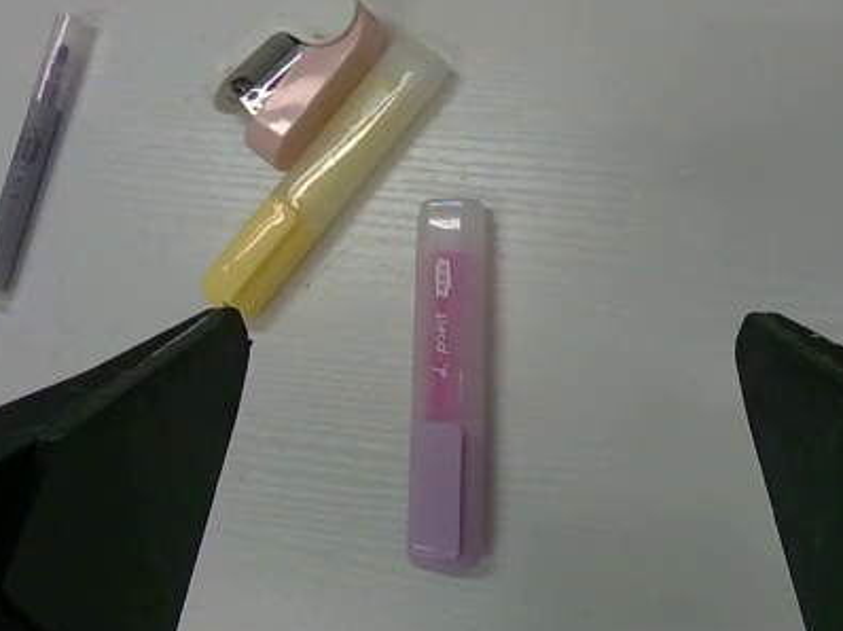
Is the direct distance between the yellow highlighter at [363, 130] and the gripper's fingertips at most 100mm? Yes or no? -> No
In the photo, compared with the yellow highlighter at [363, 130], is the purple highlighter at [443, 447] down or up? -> Down
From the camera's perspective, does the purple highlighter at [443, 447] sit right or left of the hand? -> Left
